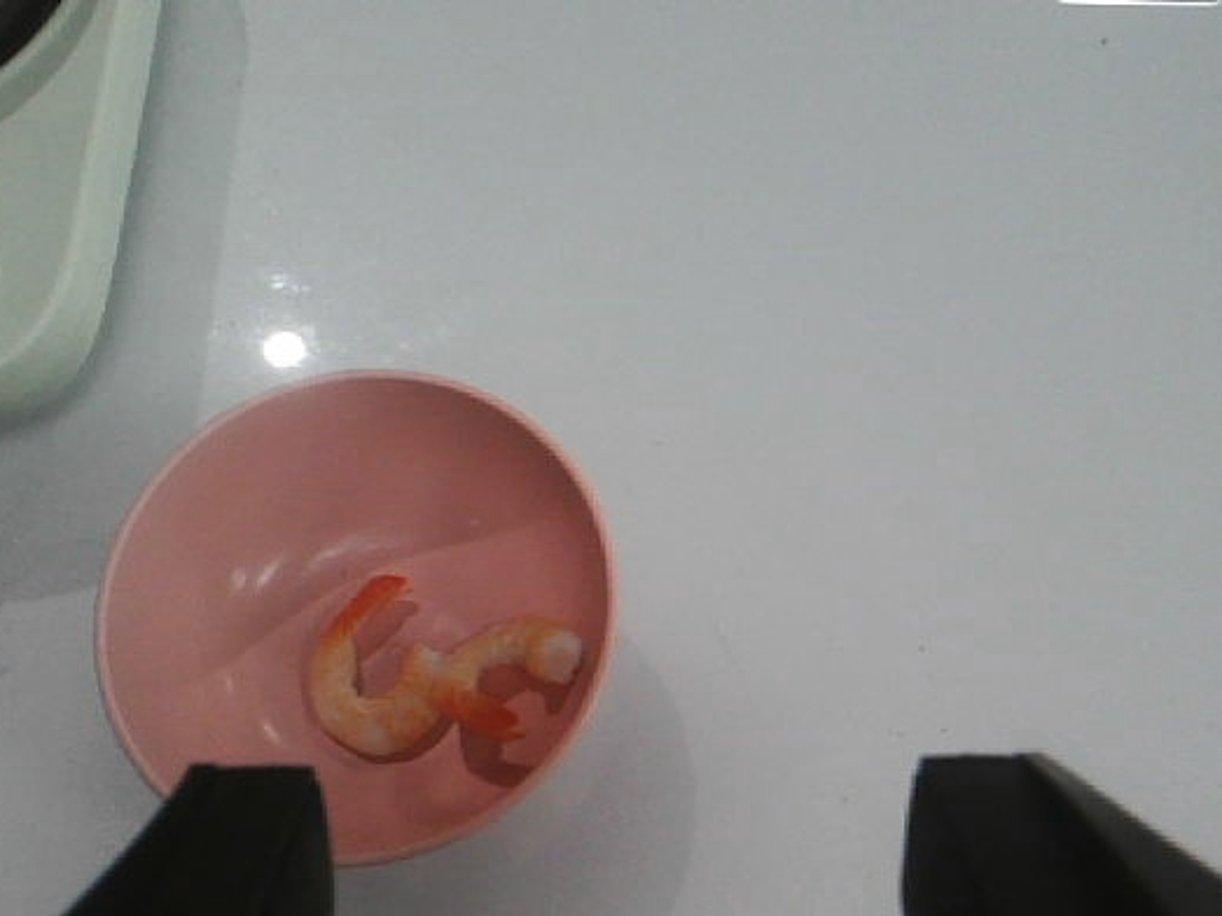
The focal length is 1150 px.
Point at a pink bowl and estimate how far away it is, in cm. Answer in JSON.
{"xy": [332, 480], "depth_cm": 34.8}
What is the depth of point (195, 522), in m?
0.327
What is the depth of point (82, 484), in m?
0.380
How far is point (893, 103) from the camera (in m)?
0.441
